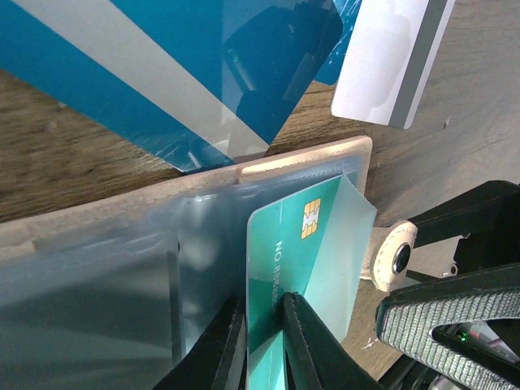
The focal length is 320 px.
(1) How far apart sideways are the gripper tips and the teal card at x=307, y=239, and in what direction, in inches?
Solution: Probably 0.5 in to the right.
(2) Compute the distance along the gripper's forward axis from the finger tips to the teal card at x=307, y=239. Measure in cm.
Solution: The teal card at x=307, y=239 is 1.1 cm ahead.
